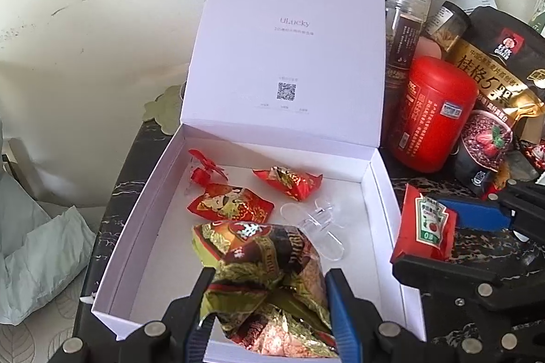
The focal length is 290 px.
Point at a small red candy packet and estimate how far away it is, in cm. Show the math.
Location: (298, 186)
Edge pixels: (259, 177), (316, 189)
Size in pixels = √((316 − 259)² + (189 − 177)²) = 58 px
Actual size ≈ 6.2 cm
Depth = focal length × actual size ÷ size in pixels = 290 × 6.2 ÷ 58 = 31.0 cm
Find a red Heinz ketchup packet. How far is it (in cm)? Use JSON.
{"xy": [427, 221], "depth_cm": 14.2}
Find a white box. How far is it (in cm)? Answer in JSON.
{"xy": [293, 11], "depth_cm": 28.8}
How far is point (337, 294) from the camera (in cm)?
9.9
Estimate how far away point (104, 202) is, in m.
0.68
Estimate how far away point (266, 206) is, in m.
0.28
